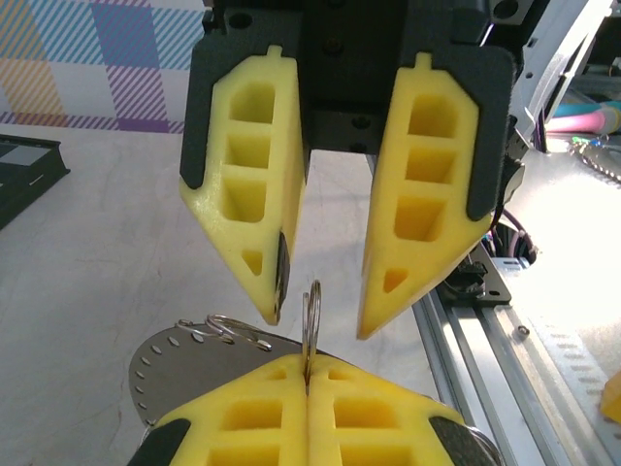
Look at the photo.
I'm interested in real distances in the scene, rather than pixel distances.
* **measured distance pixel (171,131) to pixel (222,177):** 66.0 centimeters
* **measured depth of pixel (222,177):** 9.1 centimeters
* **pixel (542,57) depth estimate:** 30.2 centimeters
